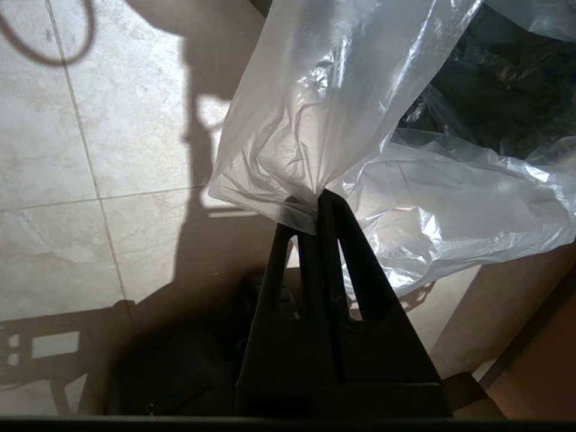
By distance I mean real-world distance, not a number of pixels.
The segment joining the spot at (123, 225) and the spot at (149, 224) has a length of 34 millimeters.
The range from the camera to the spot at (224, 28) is 417 millimeters.
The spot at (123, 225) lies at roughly 521 millimeters from the camera.
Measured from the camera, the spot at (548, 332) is 1199 millimeters away.
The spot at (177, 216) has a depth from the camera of 542 millimeters.
